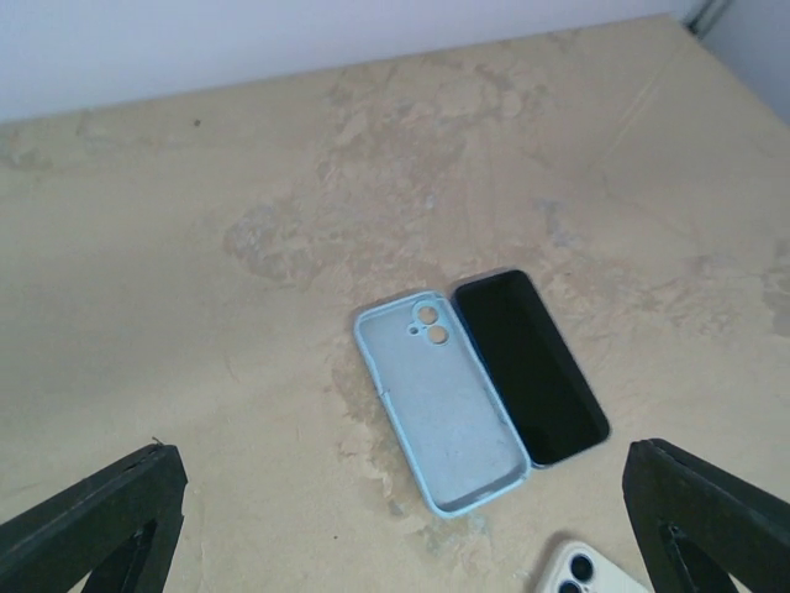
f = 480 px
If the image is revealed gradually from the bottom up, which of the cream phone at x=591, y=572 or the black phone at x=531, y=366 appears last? The black phone.
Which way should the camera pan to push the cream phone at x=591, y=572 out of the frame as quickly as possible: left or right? Left.
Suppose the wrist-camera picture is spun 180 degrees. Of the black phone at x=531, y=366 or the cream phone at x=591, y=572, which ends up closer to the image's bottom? The black phone.
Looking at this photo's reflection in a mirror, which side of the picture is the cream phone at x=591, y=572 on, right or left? Left.
